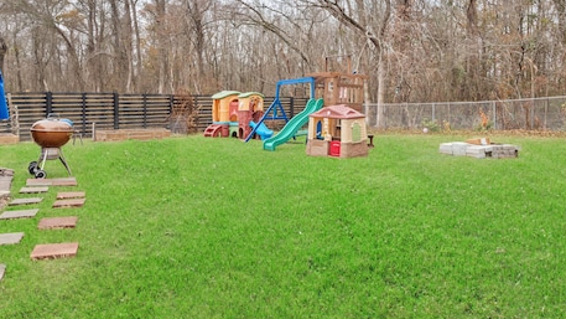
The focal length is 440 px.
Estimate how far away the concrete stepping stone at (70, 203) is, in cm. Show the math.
Edges: (53, 202), (85, 202)
True span ~ 37.6 cm
Span in pixels = 85 - 53 = 32 px
Distance from the camera = focal length * true span / span in pixels = 440 * 37.6 / 32 = 517.0 cm
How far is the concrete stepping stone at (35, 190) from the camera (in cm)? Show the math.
Edges: (19, 190), (48, 189)
True span ~ 39.3 cm
Span in pixels = sqrt((48 - 19)**2 + (190 - 189)**2) = 29 px
Distance from the camera = focal length * true span / span in pixels = 440 * 39.3 / 29 = 596.3 cm
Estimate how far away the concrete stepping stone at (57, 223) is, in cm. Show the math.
Edges: (37, 224), (77, 221)
True span ~ 40.0 cm
Span in pixels = sqrt((77 - 37)**2 + (224 - 221)**2) = 40 px
Distance from the camera = focal length * true span / span in pixels = 440 * 40.0 / 40 = 440.0 cm
